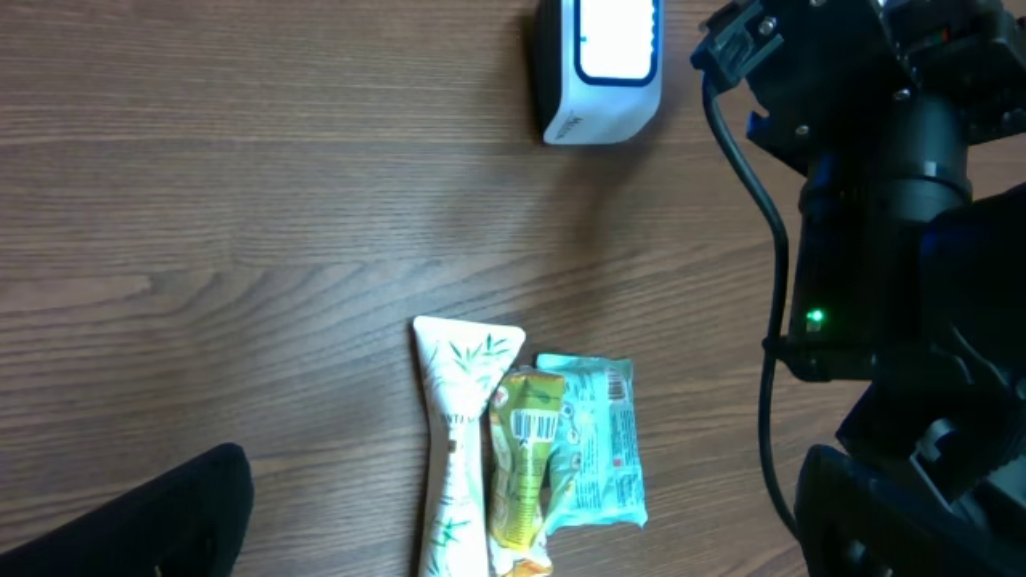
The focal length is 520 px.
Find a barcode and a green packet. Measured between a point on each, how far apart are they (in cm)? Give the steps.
Barcode: at (533, 423), depth ≈ 34.3 cm
Green packet: at (597, 478), depth ≈ 37.1 cm
Difference across the image ≈ 6.6 cm
Depth difference = 37.1 - 34.3 = 2.8 cm
Distance = sqrt(difference across the image^2 + depth difference^2) = sqrt(6.6^2 + 2.8^2) = 7.2 cm
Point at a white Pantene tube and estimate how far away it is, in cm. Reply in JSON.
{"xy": [468, 351], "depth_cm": 36.5}
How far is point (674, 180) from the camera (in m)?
0.482
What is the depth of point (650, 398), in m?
0.443
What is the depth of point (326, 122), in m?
0.377
